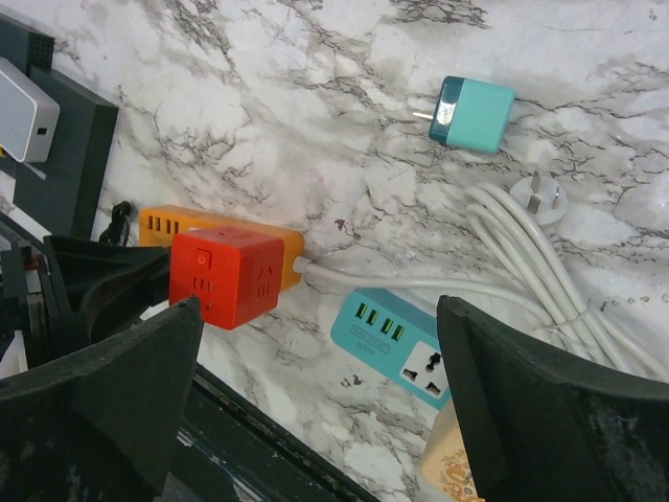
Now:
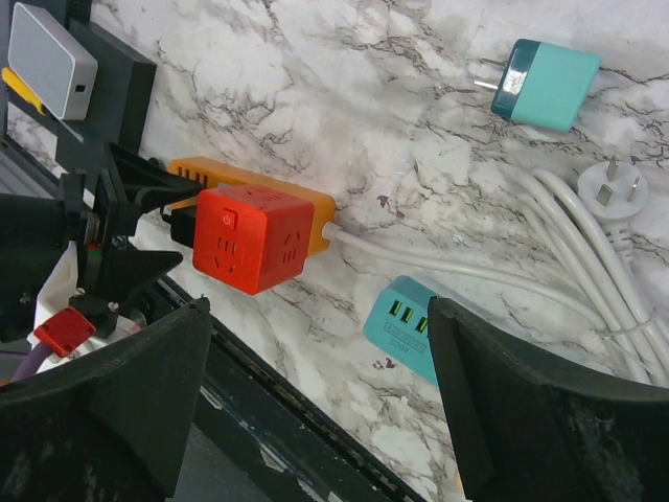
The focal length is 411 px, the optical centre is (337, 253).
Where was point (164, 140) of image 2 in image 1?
[127, 179]
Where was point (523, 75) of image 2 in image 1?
[452, 106]
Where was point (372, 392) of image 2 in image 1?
[342, 411]
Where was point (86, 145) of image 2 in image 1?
[48, 183]
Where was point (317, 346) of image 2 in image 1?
[285, 370]
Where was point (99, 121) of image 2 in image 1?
[61, 162]
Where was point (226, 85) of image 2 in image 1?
[187, 124]
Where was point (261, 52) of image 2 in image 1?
[220, 93]
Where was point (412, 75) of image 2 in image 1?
[359, 110]
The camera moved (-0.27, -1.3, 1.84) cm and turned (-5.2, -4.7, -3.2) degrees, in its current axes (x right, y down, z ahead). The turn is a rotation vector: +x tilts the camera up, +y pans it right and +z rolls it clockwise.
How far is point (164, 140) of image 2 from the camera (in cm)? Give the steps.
In image 1: (127, 179)
Lens distortion: small
Corrected for the turn = (127, 179) rotated by (5.2, 4.7, 3.2) degrees = (169, 133)
Parallax in y = 133 − 140 = -7 px, too small to triangulate
Estimated depth ≈ 40.9 cm
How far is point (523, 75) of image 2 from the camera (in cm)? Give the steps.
In image 1: (452, 106)
Lens distortion: small
Corrected for the turn = (452, 106) rotated by (5.2, 4.7, 3.2) degrees = (504, 66)
Parallax in x = 504 − 523 = -19 px
Pixels from centre = 504 − 337 = 167 px
Depth = (focal length × move right − pixels from centre × move ahead) ÷ parallax = (411 × (-0.27) − 167 × 1.84) ÷ (-19) = (-110.97 − 307.28) ÷ (-19) = -418.25 ÷ (-19) = 22.0 cm
